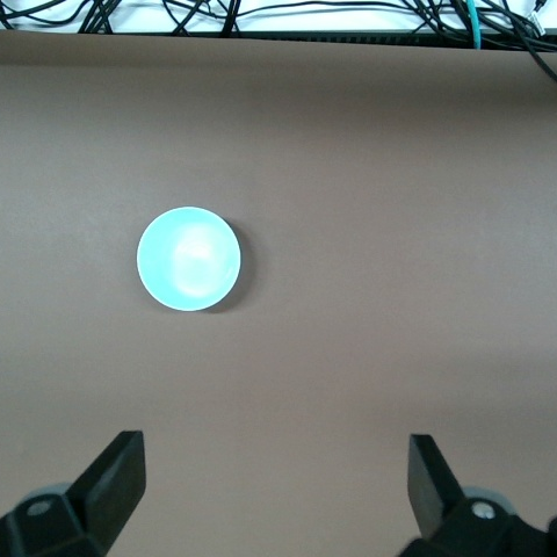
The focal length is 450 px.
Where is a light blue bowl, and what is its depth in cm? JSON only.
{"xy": [187, 250], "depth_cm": 55.5}
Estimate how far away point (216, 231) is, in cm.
54.5
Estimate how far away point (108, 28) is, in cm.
56.5
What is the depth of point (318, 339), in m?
0.560
